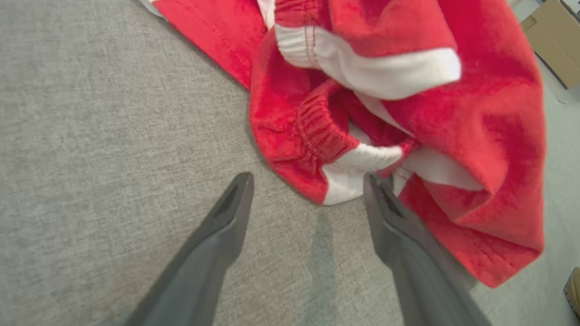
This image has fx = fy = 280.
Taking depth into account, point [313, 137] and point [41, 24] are 13 cm apart.
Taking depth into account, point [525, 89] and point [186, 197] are 13 cm apart.
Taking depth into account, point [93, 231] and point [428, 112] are 13 cm apart.
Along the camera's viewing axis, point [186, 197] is 11 cm out.
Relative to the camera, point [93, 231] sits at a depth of 9 cm.
